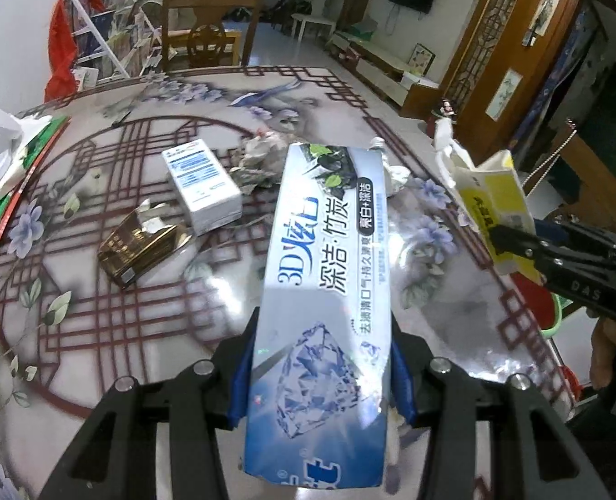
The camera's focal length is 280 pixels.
Operator: depth check: the long blue toothpaste box at (325, 285) beyond the torn gold box at (143, 243)? Answer yes or no.
Robot: no
Operator: am i right that the round patterned table at (97, 321) is further from camera than the wooden chair at (202, 34)
Answer yes or no.
Robot: no
Operator: which one closer to camera, pixel (395, 451) or pixel (362, 274)?
Robot: Pixel (362, 274), I think.
Operator: What's the length of the vector from the long blue toothpaste box at (325, 285) to the torn gold box at (143, 243)?
Robot: My estimate is 202 millimeters.
Operator: If you stretched a string from pixel (362, 274) straight to pixel (395, 451), how long would it be?
Robot: approx 180 millimeters
Operator: Measure how far the round patterned table at (97, 321) and pixel (280, 396) are from each other.
Robot: It comes to 211 millimeters.
Operator: Is pixel (304, 16) farther from the camera than pixel (280, 396)? Answer yes or no.
Robot: yes
